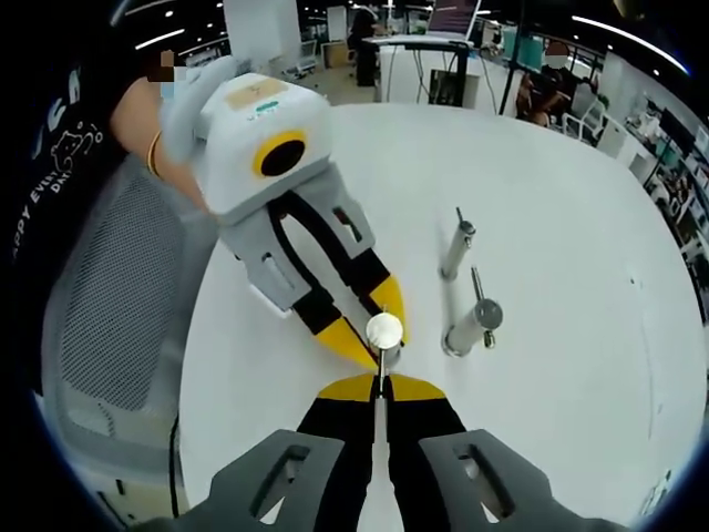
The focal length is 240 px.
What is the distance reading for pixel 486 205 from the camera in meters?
0.255

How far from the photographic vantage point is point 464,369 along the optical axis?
0.538 ft

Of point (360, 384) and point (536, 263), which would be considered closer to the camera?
point (360, 384)

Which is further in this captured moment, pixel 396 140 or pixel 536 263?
pixel 396 140

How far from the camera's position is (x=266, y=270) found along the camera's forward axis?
0.123 meters

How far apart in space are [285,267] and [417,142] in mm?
316

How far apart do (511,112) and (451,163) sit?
201.9cm

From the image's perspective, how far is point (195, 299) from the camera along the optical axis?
257 mm

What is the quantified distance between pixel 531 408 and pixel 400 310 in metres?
0.148

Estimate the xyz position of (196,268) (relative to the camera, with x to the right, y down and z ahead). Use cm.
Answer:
(-23.8, -0.3, 26.0)

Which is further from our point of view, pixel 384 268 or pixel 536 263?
pixel 536 263

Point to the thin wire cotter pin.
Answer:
(382,374)

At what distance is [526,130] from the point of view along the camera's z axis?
398 millimetres

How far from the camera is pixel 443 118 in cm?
39.5

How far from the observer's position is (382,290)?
14.6cm

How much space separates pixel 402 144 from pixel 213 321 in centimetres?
35.2

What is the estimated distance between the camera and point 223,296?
0.206 metres

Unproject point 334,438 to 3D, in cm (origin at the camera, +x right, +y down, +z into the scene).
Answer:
(-1.0, 5.0, 5.6)
